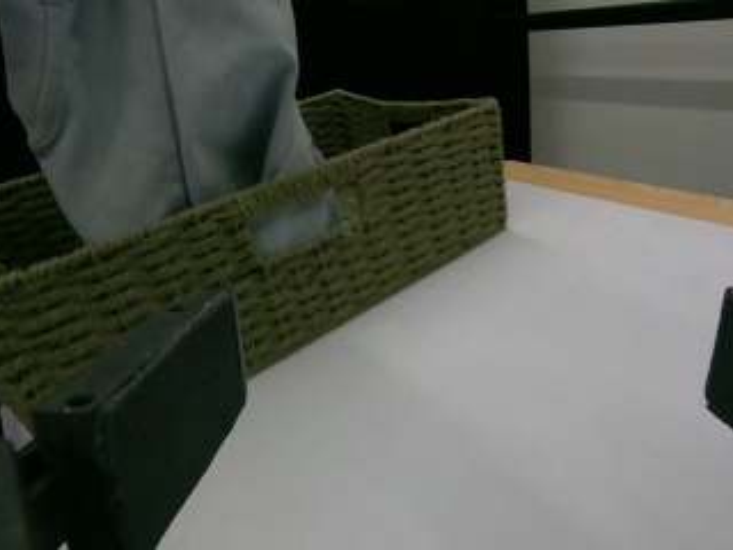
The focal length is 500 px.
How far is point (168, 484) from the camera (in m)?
0.070
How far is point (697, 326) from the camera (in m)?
0.308
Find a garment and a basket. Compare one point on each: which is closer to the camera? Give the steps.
Garment: at (163, 104), depth: about 30.1 cm
Basket: at (289, 264), depth: about 33.2 cm
Comparison: 30.1 < 33.2
Closer to the camera: garment
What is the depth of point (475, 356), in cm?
31.9
